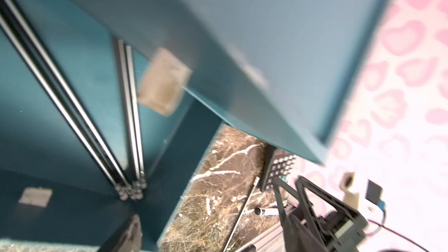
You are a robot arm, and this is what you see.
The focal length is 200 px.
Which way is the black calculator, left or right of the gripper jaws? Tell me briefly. In the photo, the black calculator is found to the right of the gripper.
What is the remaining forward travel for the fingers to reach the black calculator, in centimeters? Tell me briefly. The gripper's remaining advance to be level with the black calculator is 31.6 centimeters.
